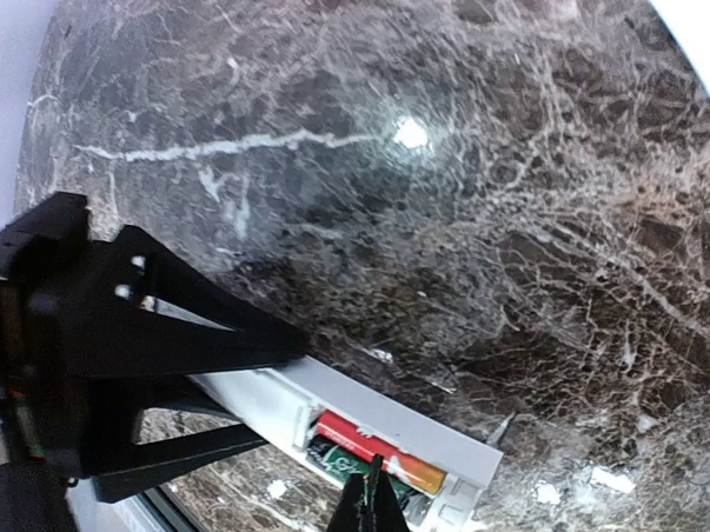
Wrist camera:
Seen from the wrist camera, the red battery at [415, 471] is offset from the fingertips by fourteen millimetres to the right.
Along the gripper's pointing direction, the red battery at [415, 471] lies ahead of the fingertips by twelve millimetres.
